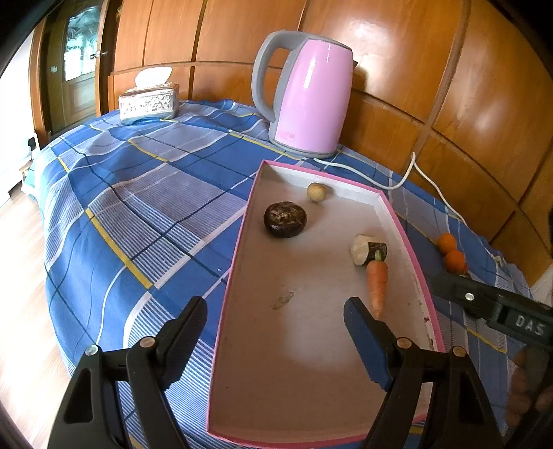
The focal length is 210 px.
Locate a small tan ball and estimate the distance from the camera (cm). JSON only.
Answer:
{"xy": [316, 192], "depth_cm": 26.5}

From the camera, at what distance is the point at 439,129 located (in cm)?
35.1

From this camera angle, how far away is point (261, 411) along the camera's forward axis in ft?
0.352

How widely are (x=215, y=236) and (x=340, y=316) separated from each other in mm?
142

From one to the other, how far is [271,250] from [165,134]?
388 millimetres

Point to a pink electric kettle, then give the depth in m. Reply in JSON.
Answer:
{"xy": [308, 93], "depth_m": 0.300}

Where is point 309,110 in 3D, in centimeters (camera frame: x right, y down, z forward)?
(6.2, -22.9, 32.0)

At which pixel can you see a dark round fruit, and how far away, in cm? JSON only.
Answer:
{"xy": [285, 219], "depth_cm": 21.0}

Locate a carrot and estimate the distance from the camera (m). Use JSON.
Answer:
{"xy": [377, 288], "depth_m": 0.176}

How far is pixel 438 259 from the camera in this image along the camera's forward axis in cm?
27.4

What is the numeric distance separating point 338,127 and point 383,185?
150 millimetres

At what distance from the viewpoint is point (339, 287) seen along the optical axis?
0.626 ft

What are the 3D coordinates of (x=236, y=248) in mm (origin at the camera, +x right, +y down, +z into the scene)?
(-29, 6, 161)

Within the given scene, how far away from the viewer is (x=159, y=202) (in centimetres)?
22.8

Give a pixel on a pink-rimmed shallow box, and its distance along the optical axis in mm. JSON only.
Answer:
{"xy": [238, 249], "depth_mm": 172}

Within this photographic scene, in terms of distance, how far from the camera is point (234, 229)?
0.718ft

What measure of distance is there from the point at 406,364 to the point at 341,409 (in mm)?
99

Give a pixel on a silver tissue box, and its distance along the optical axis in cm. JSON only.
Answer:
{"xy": [149, 100], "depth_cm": 40.3}

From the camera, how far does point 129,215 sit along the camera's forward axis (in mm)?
202

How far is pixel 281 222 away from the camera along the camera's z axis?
209 millimetres

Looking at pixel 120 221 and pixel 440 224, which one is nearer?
pixel 120 221

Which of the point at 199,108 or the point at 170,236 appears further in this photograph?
the point at 199,108

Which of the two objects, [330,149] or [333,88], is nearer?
[333,88]
